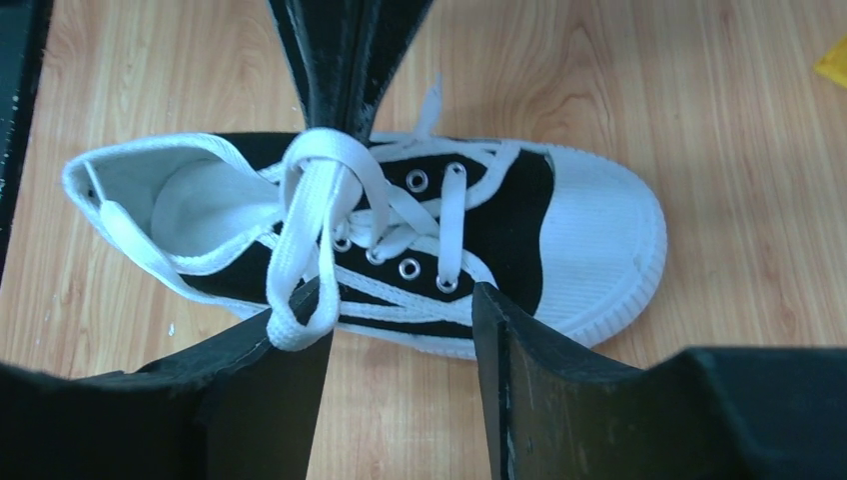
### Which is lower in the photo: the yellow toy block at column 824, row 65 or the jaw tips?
In the photo, the jaw tips appear lower than the yellow toy block at column 824, row 65.

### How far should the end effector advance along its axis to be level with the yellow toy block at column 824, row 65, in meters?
Projected onto the approach axis, the distance from the fingertips to the yellow toy block at column 824, row 65 comes to 0.100 meters.

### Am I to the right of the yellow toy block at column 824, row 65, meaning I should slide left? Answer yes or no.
No

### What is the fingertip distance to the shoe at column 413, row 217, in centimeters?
The shoe at column 413, row 217 lies roughly 3.3 centimeters from the fingertips.

